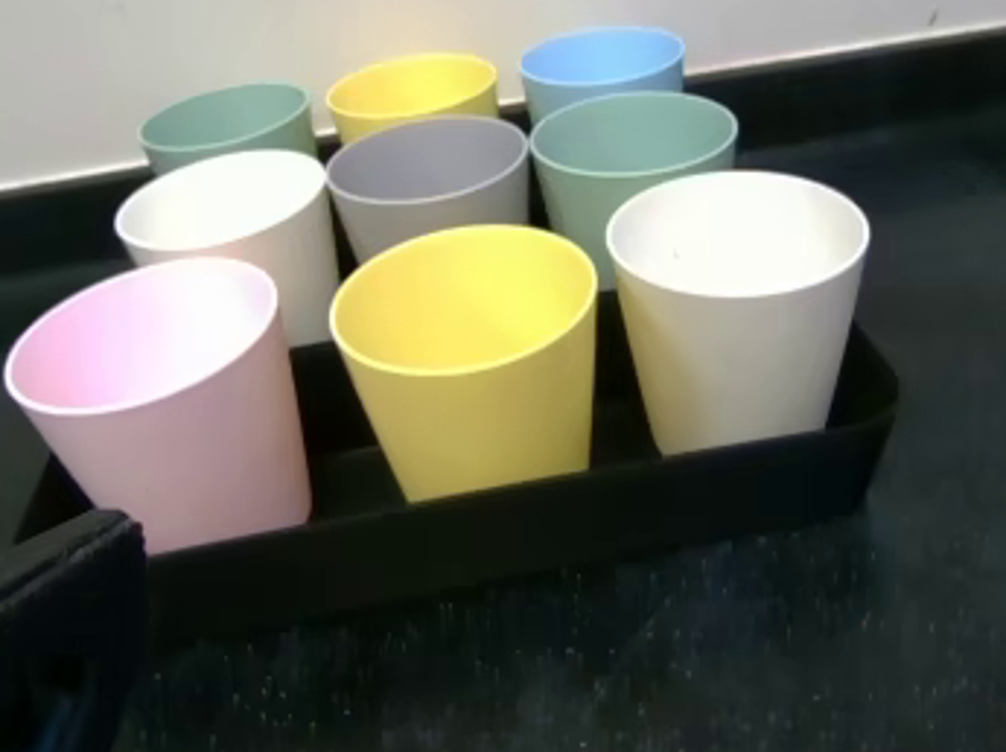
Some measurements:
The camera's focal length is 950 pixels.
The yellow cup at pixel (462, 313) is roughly 69 millimeters across.
